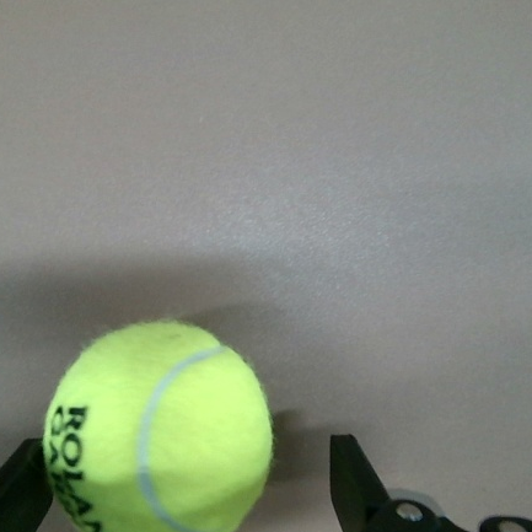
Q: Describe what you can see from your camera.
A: A bright yellow-green tennis ball with a pale curved seam and black lettering sits at the lower left, next to one of two black gripper fingers. The other finger is at the lower right, with metal screws visible on it. Behind them is a plain, smooth grey surface with soft shadows and a faint sheen of reflected light.
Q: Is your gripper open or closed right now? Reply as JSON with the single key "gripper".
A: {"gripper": "open"}
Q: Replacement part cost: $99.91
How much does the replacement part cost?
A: $99.91
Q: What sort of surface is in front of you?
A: A plain, smooth grey surface
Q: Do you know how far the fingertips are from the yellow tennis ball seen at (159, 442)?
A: approx 2.1 inches
